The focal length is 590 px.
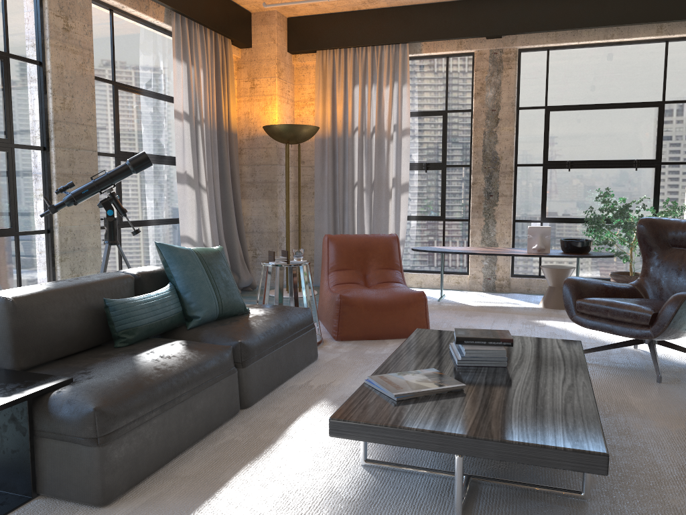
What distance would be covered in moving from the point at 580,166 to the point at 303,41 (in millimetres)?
3480

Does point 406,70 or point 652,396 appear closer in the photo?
point 652,396

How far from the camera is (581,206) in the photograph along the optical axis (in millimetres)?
6505

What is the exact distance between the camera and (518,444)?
1870 millimetres

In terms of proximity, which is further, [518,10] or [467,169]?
[467,169]

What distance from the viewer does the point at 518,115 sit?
21.6 ft

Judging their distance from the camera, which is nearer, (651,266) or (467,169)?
(651,266)

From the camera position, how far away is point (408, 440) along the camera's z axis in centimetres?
199

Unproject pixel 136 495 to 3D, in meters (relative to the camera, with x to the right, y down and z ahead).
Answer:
(-0.75, 0.86, 2.16)

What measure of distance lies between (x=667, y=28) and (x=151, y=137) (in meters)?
5.24

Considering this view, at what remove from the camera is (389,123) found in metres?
6.80

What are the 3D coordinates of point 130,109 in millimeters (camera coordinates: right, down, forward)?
(-1927, -1342, 5398)

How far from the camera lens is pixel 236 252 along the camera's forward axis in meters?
6.49

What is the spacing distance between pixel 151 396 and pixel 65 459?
0.36 m

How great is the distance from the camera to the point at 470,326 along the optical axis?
16.2 feet

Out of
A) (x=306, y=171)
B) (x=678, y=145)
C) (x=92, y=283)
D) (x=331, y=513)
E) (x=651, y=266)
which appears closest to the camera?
(x=331, y=513)

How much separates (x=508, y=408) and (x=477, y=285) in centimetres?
479

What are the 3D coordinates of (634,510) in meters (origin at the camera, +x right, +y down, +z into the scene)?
(1.01, 0.88, 2.07)

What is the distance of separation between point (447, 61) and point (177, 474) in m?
5.75

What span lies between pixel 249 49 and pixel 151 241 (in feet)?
8.80

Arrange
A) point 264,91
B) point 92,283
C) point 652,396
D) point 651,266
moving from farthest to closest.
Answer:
point 264,91 → point 651,266 → point 652,396 → point 92,283

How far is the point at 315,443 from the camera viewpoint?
2.59 metres

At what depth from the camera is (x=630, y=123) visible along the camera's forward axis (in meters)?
6.27
